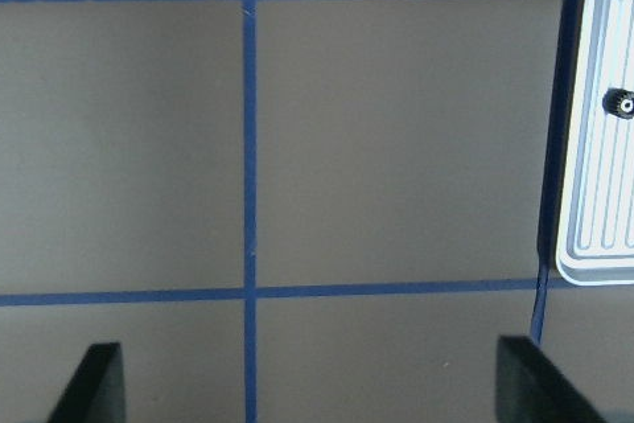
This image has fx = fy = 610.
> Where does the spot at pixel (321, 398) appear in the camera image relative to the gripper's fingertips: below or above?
below
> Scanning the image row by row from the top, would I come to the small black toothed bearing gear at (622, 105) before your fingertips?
yes
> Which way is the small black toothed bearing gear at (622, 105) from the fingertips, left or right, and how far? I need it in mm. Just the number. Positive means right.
+261
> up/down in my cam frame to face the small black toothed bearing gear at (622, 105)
up
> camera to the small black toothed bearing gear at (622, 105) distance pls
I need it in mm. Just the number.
464
